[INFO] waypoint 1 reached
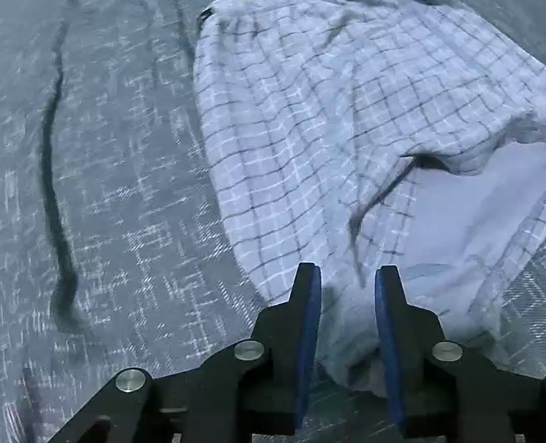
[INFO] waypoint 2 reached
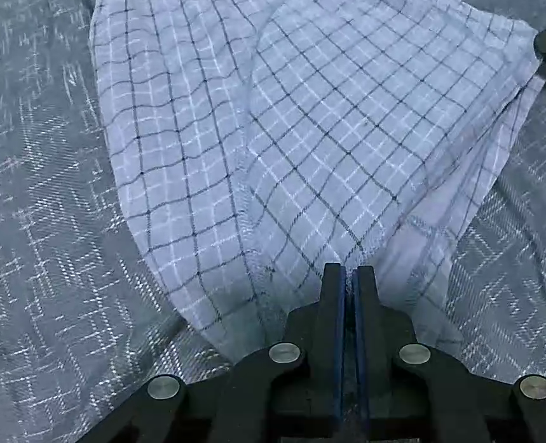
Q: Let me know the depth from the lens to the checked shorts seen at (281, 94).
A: 6.7 inches
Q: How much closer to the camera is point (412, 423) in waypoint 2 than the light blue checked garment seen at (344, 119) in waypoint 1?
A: 5.4 inches
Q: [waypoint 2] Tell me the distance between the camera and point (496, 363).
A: 5.1 inches
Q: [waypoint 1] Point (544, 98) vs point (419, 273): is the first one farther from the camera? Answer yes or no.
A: Yes
